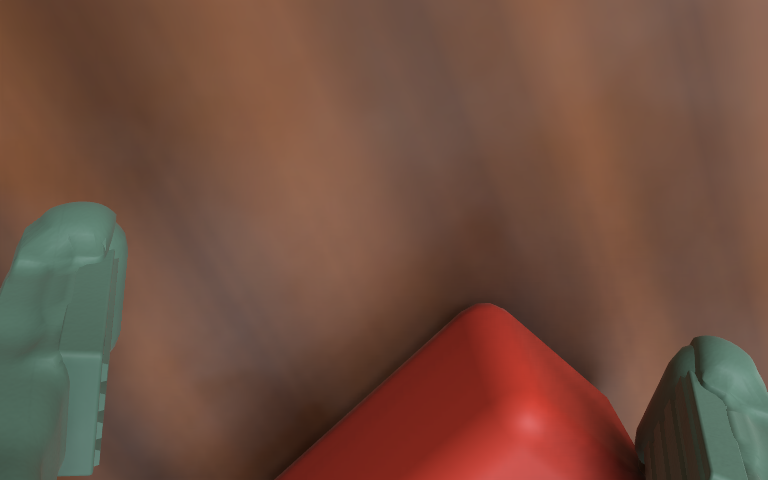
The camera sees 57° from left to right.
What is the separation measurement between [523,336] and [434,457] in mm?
33

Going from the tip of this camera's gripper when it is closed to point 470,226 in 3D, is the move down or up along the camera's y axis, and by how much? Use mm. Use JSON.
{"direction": "up", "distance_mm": 21}

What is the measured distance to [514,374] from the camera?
0.131 metres

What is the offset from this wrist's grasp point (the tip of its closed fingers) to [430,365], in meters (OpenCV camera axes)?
(0.007, 0.009, 0.016)

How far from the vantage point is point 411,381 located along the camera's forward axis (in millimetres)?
152

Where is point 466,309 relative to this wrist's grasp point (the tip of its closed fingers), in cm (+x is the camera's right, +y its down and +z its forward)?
(1.6, -0.3, 2.2)

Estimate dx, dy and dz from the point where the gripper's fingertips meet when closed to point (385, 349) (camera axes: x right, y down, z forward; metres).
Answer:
(-0.002, 0.008, 0.030)

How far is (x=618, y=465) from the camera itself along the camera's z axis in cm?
13.2

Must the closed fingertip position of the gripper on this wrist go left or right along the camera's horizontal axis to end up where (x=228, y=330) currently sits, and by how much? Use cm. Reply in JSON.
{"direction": "left", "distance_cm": 3.8}

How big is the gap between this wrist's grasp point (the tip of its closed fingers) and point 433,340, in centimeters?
2.4

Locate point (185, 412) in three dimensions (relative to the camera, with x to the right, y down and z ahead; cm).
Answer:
(-4.8, 4.1, 16.8)

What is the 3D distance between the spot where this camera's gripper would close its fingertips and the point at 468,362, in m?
0.016

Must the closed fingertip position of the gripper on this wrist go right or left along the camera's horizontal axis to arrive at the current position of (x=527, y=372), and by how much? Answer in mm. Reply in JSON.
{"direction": "right", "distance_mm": 24}

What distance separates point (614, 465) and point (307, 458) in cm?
7.1

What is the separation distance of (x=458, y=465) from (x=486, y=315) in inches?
1.39

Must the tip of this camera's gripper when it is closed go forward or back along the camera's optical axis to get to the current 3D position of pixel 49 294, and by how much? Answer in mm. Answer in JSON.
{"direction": "back", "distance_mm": 33}

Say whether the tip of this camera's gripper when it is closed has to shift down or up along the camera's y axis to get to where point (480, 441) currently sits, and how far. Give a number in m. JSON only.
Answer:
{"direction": "down", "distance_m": 0.018}

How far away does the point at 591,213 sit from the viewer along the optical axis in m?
0.153

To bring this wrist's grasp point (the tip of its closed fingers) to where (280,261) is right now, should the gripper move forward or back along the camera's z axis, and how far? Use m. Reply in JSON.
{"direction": "forward", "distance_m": 0.018}

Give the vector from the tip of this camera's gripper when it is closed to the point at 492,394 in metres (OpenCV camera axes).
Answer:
(0.017, 0.010, -0.007)
